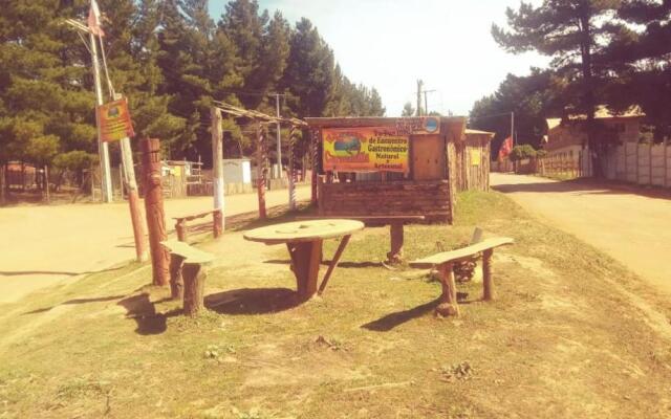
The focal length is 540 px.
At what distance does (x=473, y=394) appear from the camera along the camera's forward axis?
3967mm

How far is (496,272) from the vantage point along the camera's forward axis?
7840mm

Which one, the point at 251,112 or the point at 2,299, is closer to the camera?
the point at 2,299

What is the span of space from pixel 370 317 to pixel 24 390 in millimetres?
3295

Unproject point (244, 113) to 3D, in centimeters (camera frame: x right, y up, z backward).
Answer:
(-239, 253, -1431)

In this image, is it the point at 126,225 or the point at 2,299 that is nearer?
the point at 2,299

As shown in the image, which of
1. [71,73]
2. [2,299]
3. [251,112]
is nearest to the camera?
[2,299]

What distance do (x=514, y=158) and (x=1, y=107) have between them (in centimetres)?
5119

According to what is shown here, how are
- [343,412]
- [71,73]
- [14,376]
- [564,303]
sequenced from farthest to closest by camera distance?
[71,73]
[564,303]
[14,376]
[343,412]

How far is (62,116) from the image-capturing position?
95.1 feet

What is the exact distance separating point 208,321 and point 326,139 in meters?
8.92

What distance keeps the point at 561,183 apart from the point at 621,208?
51.2 feet

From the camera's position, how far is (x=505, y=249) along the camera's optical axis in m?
9.73

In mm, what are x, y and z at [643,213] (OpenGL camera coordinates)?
(8907, -106, -15688)

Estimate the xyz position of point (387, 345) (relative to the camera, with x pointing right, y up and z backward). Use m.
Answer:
(0.48, -1.26, -5.05)

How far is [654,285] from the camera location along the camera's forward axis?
25.2 feet

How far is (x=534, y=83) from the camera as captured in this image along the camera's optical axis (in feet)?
107

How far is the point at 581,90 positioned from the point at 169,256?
28.8 meters

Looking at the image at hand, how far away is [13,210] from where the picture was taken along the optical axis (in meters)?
23.8

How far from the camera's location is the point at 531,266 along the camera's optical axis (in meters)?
8.38

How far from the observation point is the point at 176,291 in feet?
23.1

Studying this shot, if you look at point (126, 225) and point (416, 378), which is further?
point (126, 225)

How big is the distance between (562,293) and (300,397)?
4.24m
